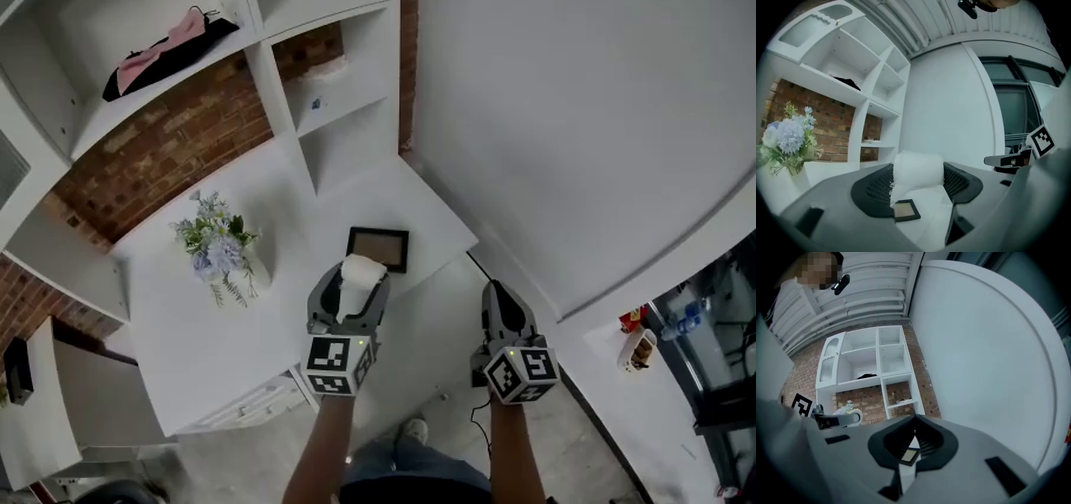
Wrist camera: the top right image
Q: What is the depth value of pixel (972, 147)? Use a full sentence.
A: In this image, the depth of pixel (972, 147) is roughly 52.0 centimetres.
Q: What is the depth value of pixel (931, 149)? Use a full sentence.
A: In this image, the depth of pixel (931, 149) is roughly 70.0 centimetres.
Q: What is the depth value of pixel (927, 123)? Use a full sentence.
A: In this image, the depth of pixel (927, 123) is roughly 78.5 centimetres.
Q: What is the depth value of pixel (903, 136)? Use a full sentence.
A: In this image, the depth of pixel (903, 136) is roughly 90.7 centimetres.
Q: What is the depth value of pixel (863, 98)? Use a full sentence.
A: In this image, the depth of pixel (863, 98) is roughly 35.2 centimetres.
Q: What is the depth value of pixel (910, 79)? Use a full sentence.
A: In this image, the depth of pixel (910, 79) is roughly 111.4 centimetres.
